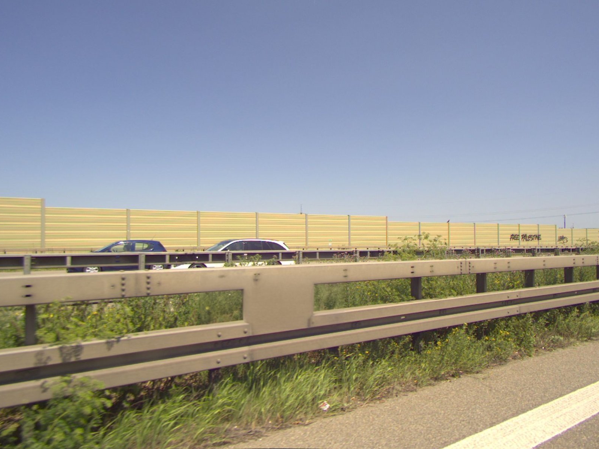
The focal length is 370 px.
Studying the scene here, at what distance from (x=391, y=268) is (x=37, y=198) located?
25098 mm

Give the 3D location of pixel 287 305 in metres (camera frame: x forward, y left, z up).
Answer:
(4.65, 0.16, -0.98)

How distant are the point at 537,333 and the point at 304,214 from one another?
28250 millimetres

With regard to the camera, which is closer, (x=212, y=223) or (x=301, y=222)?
(x=212, y=223)

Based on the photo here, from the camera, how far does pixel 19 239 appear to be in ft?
70.9

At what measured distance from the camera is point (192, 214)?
27623mm

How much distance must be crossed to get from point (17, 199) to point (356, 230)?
27.3 meters

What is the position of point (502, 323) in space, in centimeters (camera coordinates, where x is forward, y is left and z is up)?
(494, -264, -124)

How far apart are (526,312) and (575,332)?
25.4 inches

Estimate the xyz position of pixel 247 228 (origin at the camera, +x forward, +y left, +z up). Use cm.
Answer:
(3014, 433, -34)

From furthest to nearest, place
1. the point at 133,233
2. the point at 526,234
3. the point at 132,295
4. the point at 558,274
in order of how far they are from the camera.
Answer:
the point at 526,234 → the point at 133,233 → the point at 558,274 → the point at 132,295

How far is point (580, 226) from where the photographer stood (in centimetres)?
6303

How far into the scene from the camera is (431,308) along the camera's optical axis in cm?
415

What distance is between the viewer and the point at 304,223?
109ft

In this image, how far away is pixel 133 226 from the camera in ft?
83.0

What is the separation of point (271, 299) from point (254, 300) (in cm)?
25

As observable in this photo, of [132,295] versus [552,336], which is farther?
[552,336]

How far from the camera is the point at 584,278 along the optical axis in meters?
6.92

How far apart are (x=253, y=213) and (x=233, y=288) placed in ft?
90.4

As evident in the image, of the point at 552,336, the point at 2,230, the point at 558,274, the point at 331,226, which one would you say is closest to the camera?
the point at 552,336

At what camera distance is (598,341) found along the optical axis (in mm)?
5340

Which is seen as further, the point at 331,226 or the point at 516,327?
the point at 331,226

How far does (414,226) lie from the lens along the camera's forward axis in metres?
41.2
